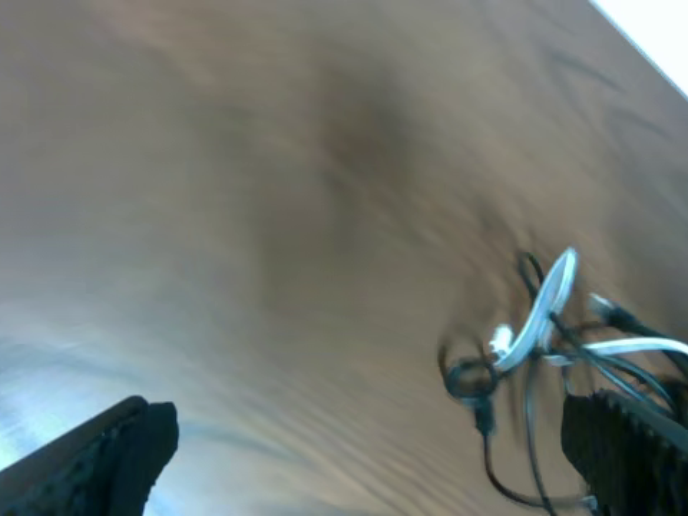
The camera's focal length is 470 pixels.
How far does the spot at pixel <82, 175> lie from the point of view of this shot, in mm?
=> 301 mm
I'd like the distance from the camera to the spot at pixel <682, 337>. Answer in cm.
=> 45.5 cm
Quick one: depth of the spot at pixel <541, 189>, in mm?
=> 419 mm
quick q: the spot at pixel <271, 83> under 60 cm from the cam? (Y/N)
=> Y
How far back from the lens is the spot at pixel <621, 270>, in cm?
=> 43.9 cm
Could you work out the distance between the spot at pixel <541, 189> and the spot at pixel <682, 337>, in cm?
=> 22.4 cm
